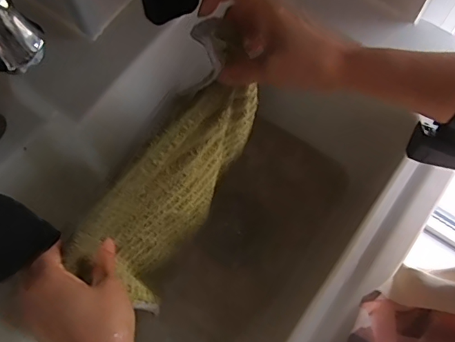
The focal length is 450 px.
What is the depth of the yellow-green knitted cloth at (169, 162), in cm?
43.5
